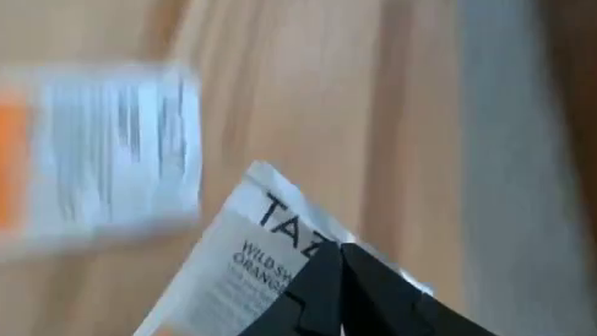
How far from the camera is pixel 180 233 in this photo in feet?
0.449

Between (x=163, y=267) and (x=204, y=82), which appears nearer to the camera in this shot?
(x=163, y=267)

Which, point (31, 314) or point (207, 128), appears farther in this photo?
point (207, 128)

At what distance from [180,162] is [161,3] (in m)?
0.079

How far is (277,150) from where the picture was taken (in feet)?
0.506

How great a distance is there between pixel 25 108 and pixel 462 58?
0.598ft

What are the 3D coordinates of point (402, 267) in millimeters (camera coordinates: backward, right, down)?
(-140, 37, 36)

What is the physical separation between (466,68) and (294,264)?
0.128 meters

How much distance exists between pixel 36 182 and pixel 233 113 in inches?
2.86

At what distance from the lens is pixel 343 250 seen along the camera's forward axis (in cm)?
9.8

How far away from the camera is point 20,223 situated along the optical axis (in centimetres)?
13.2

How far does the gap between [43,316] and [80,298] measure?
11mm

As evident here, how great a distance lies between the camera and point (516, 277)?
0.468 ft

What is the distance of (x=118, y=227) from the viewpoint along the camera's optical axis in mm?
134

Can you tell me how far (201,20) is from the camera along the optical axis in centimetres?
17.7

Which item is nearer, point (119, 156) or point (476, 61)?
point (119, 156)

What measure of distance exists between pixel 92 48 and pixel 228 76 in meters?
0.055

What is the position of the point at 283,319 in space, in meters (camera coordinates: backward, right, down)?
(-0.064, -0.002, 0.025)

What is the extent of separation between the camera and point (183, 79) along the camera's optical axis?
0.534 ft

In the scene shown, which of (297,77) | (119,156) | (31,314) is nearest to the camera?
(31,314)

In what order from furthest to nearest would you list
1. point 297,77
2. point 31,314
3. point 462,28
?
1. point 462,28
2. point 297,77
3. point 31,314

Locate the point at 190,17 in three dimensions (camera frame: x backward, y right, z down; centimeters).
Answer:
(-17.7, -4.6, -6.5)

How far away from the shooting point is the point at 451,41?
0.189 m
